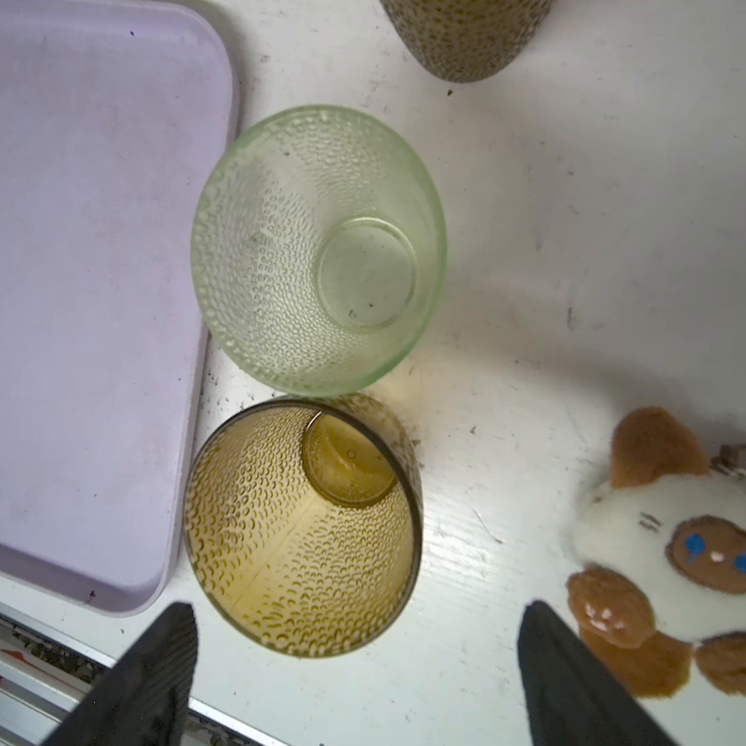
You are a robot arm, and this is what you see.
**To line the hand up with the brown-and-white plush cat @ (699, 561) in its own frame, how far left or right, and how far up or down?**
Right: 0.114 metres / down: 0.036 metres.

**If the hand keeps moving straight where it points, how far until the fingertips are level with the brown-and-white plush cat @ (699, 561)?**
Approximately 0.045 metres.

